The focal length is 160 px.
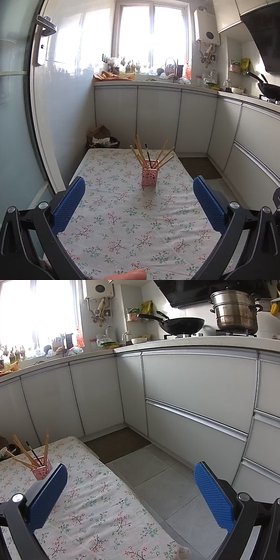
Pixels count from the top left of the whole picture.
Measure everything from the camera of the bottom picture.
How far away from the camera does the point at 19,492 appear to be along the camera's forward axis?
1.455 ft

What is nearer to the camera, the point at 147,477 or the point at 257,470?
the point at 257,470

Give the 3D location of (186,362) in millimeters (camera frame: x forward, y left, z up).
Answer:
(686, -223, 272)

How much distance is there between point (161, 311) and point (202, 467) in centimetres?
167.2

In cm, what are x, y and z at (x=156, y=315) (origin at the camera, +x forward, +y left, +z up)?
(138.2, -18.7, 109.9)

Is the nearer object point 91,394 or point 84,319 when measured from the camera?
point 91,394

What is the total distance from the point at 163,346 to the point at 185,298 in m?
0.69

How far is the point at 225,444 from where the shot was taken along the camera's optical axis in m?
0.64

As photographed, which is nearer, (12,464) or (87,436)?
(12,464)

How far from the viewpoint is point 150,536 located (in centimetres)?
31.8

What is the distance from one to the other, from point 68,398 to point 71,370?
0.735 feet

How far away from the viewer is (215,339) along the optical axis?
500 millimetres

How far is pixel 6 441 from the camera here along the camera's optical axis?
0.80 metres

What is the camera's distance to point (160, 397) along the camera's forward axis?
3.102ft

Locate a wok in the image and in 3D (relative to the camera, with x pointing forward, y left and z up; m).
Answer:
[182,324], at (0.849, -0.281, 0.605)

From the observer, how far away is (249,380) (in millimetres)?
458

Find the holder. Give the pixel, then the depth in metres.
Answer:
(42, 472), 0.470 metres

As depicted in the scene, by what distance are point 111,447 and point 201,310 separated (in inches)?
54.13

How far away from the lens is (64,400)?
3.714ft
